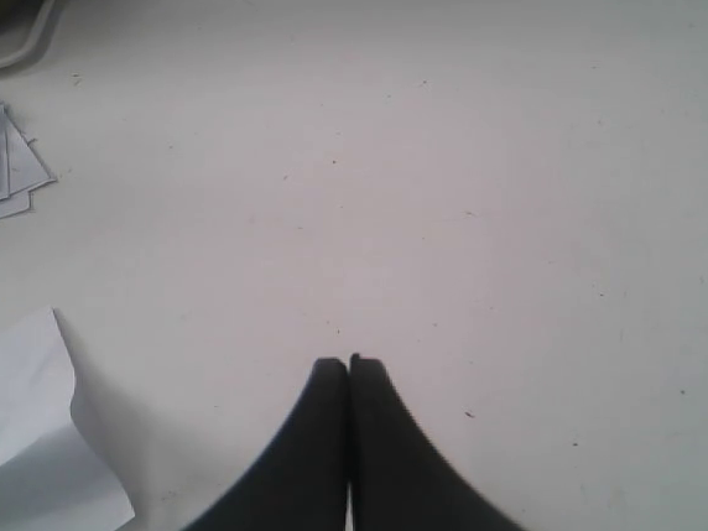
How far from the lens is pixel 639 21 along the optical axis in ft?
1.589

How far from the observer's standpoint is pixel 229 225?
338mm

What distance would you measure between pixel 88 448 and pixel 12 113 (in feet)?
0.973

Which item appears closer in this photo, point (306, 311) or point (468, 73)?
point (306, 311)

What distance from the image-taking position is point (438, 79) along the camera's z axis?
43.6 cm

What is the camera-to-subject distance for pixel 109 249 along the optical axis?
0.327 meters

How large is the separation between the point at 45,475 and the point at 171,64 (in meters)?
0.332

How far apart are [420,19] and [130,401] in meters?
0.384

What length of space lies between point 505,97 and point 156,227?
0.814 feet

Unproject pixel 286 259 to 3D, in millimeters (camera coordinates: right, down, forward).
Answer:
(-35, -3, 319)

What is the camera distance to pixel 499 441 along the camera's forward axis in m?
0.249

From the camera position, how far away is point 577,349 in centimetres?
27.7

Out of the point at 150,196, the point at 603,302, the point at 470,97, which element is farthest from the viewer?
the point at 470,97

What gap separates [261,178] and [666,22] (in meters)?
0.351

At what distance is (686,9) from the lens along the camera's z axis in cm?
49.6

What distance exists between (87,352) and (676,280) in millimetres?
283

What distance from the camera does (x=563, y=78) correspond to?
0.433 metres

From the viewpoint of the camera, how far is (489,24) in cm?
49.0

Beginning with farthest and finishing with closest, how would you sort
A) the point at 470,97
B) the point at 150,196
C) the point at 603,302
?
the point at 470,97, the point at 150,196, the point at 603,302

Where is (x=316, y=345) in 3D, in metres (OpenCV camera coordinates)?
(-0.017, 0.037, 0.281)

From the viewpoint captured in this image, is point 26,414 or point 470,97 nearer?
point 26,414

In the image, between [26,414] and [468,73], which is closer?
[26,414]

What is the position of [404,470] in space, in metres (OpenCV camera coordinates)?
(0.006, 0.026, 0.079)
